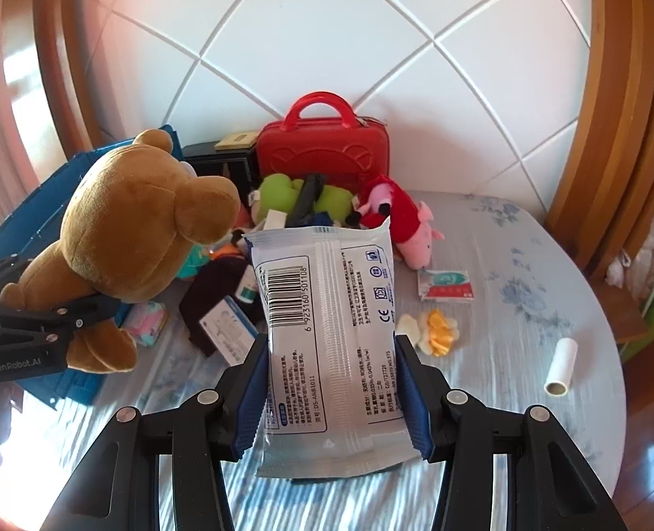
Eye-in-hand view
[INFO] measured depth of the point at (268, 381) (cm): 10
[INFO] the point at (241, 402) distance from viewpoint (cm): 7
[INFO] the point at (105, 231) z-depth (cm): 12
[INFO] real distance the point at (105, 231) to the point at (268, 381) (cm): 12
